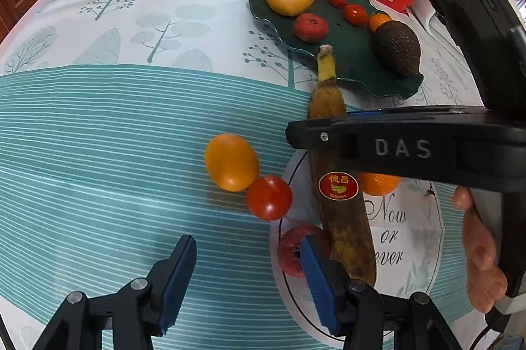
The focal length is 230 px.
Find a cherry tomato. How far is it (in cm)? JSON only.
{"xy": [268, 194], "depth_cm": 13.3}
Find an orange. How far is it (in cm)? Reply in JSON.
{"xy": [231, 161], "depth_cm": 13.3}
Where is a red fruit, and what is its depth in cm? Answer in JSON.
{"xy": [309, 28], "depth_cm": 17.9}
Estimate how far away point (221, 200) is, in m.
0.153
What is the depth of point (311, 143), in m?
0.128
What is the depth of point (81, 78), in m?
0.156
